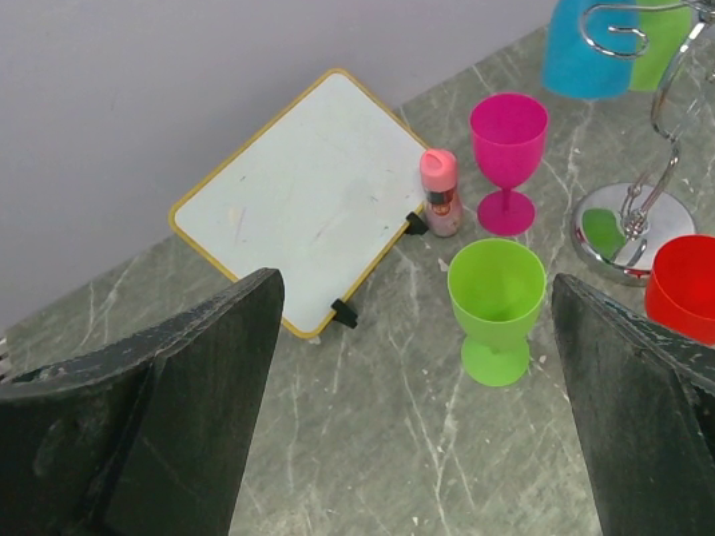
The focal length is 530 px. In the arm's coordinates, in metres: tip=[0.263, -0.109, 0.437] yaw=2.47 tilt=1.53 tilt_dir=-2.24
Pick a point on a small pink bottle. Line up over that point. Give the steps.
Small pink bottle: at (439, 165)
Spot straight below the gripper: (482, 520)
Offset right in the picture ≈ -0.024 m
Offset up in the picture ≈ 0.328 m
Picture right, in the arm's axes = (cos(yaw), sin(yaw)) = (cos(2.47), sin(2.47)) = (-0.783, 0.622)
Picture up, in the arm's axes = (-sin(yaw), cos(yaw)) = (-0.622, -0.783)
Move = offset right · picture right + offset up · picture up = -0.024 · (-0.783, 0.622) + 0.328 · (-0.622, -0.783) = (-0.185, -0.272) m
New position = tip + move = (0.263, -0.109) + (-0.185, -0.272) = (0.078, -0.381) m
Distance to move = √((-0.185)² + (-0.272)²) = 0.329 m
Lined up to begin with (within 0.02 m)? 0.329 ≥ 0.02, so no
